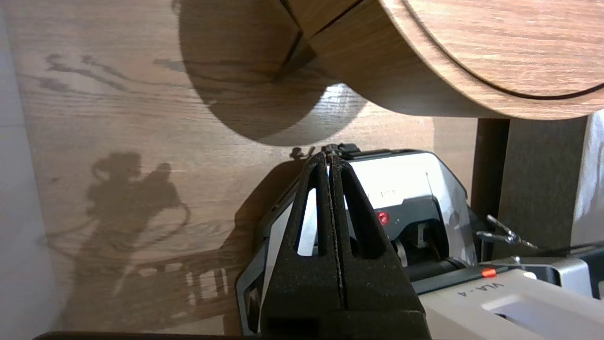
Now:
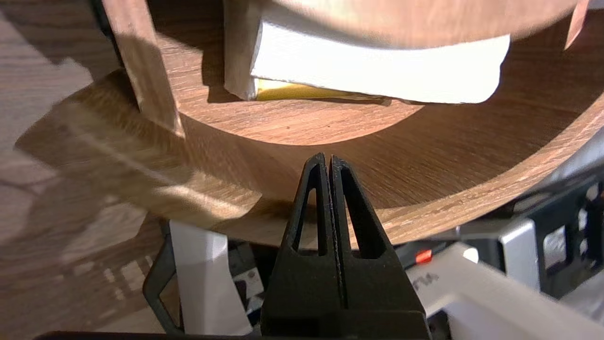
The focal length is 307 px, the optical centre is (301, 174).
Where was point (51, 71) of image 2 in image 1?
[203, 108]
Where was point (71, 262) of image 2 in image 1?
[166, 259]
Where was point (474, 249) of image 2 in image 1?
[532, 273]
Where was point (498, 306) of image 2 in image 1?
[557, 302]
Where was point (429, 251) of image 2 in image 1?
[494, 270]
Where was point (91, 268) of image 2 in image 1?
[178, 269]
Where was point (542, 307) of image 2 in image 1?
[596, 304]
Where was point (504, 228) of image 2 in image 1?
[560, 263]
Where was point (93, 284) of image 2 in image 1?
[175, 284]
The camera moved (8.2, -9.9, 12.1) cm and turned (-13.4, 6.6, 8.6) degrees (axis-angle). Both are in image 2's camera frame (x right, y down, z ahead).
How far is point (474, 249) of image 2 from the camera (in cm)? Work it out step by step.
Match in image 1: (532, 273)
Lens distortion: small
Without the rotation = (532, 273) rotated by (13.4, -6.6, -8.6) degrees = (480, 165)
Disparity in y = 165 − 249 = -84 px
Pixels from centre = 165 − 174 = -9 px
Depth = (focal length × move down − pixels from centre × move ahead) / disparity = (307 × (-9.9) − (-9) × 12.1) / (-84) = (-3039.3 − (-108.9)) / (-84) = -2930.4 / (-84) = 34.9 cm
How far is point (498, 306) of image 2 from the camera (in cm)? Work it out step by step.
Match in image 1: (557, 302)
Lens distortion: small
Without the rotation = (557, 302) rotated by (13.4, -6.6, -8.6) degrees = (500, 186)
Disparity in y = 186 − 306 = -120 px
Pixels from centre = 186 − 174 = 12 px
Depth = (focal length × move down − pixels from centre × move ahead) / disparity = (307 × (-9.9) − 12 × 12.1) / (-120) = (-3039.3 − 145.2) / (-120) = -3184.5 / (-120) = 26.5 cm
